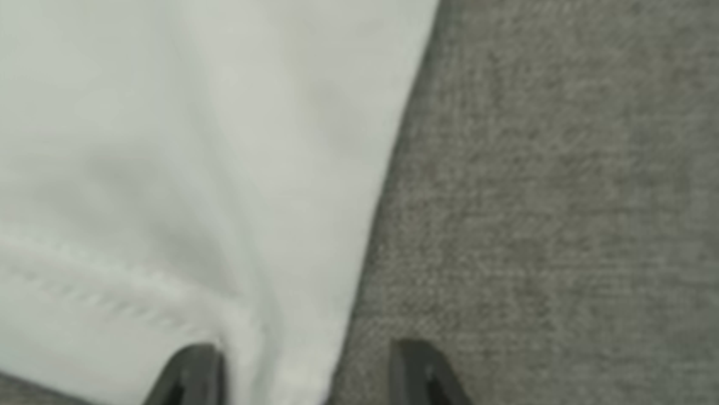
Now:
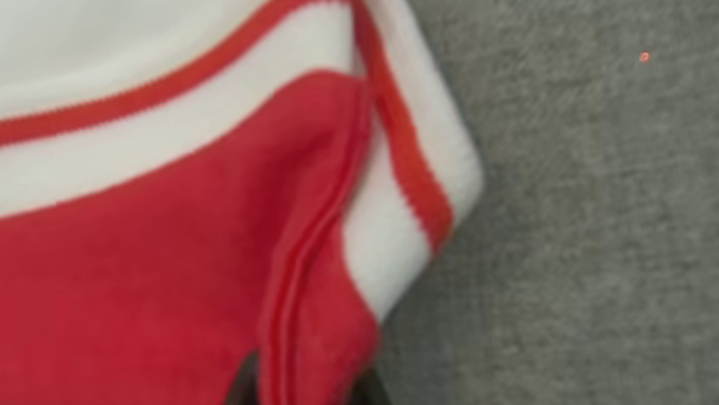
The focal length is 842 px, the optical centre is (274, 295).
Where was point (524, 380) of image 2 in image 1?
out of view
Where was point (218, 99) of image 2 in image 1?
out of view
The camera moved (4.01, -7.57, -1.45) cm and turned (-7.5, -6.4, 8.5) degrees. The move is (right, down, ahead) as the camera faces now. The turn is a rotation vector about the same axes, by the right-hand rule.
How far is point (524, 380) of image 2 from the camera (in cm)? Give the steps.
In image 1: out of view, so can't triangulate
Depth by eye ~ 9.3 cm
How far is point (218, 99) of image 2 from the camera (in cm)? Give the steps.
In image 1: out of view, so can't triangulate
Depth by eye ~ 10.7 cm
